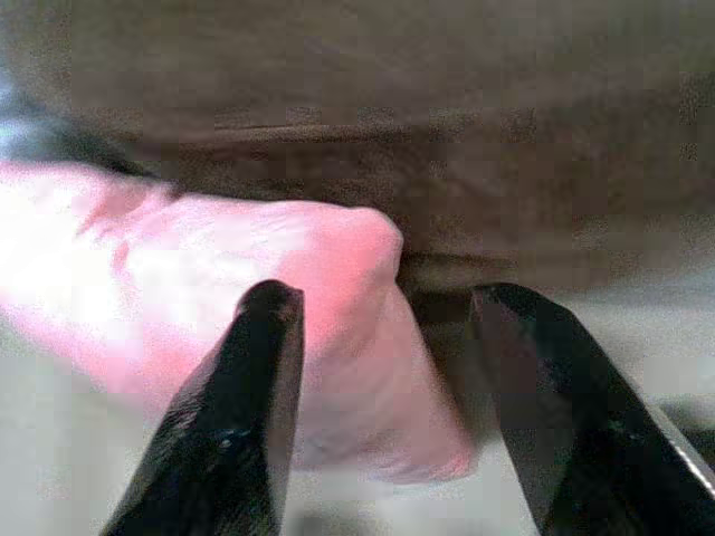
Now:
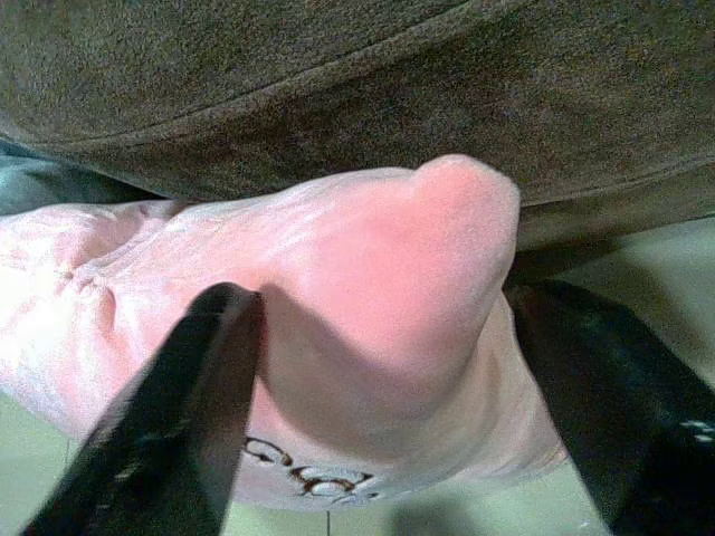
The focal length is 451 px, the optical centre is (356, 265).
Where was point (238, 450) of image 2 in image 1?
on the gripper
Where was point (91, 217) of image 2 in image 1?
[108, 188]
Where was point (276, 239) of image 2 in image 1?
[272, 227]
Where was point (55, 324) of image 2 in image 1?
[79, 265]
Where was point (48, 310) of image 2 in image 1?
[74, 254]
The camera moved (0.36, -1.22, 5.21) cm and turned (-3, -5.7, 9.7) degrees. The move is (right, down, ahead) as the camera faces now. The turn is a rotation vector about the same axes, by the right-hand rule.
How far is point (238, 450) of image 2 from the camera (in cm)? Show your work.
Match in image 1: it moves with the camera, so can't triangulate
Depth ~ 8.5 cm
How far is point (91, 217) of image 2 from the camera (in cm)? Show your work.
Match in image 1: (108, 188)
Lens distortion: small
Corrected for the turn = (108, 188) rotated by (3, 5.7, -9.7) degrees = (151, 206)
Disparity in x = 151 - 91 = 60 px
Pixels from centre = 151 - 356 = -205 px
Depth = (focal length * move right - pixels from centre * move ahead) / disparity = (451 * 0.36 - (-205) * 5.21) / 60 = (162.36 - (-1068.05)) / 60 = 1230.41 / 60 = 20.5 cm
